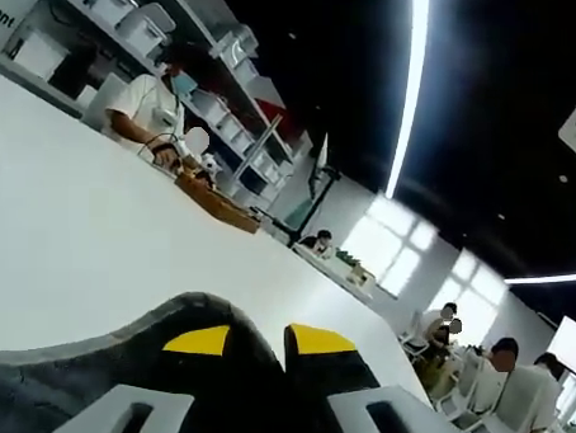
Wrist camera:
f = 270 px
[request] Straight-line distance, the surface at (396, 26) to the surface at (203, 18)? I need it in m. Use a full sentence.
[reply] Measured point to point, the surface at (396, 26) and the surface at (203, 18) are 2.000 m apart.
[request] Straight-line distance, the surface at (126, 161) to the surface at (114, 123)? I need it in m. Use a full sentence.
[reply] Measured point to point, the surface at (126, 161) and the surface at (114, 123) are 0.488 m apart.
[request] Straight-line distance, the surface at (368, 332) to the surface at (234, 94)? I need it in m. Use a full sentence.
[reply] Measured point to point, the surface at (368, 332) and the surface at (234, 94) are 2.957 m apart.
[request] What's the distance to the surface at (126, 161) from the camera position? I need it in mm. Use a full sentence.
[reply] Along the camera's viewing axis, the surface at (126, 161) is 624 mm out.
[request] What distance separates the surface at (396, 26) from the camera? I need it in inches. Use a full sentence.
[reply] The surface at (396, 26) sits 73.1 in from the camera.
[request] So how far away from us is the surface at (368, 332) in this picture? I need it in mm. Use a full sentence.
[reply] The surface at (368, 332) appears at a camera distance of 722 mm.
